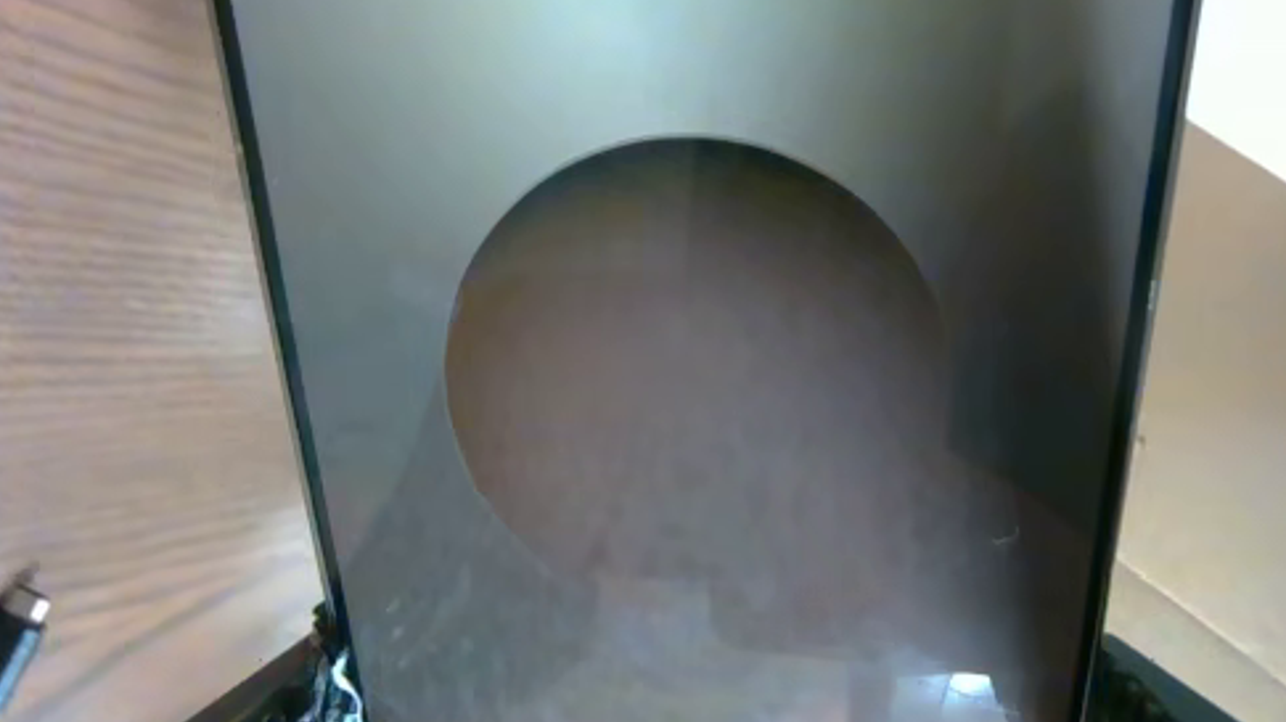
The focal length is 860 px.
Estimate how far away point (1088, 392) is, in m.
0.077
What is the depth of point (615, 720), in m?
0.088
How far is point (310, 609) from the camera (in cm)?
35.7
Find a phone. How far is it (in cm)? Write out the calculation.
Location: (705, 429)
Opposite edges: (287, 374), (1136, 374)
Apparent size = 1136 − 287 = 849 px
True size ≈ 7.5 cm
Depth = focal length × true size ÷ apparent size = 860 × 7.5 ÷ 849 = 7.6 cm
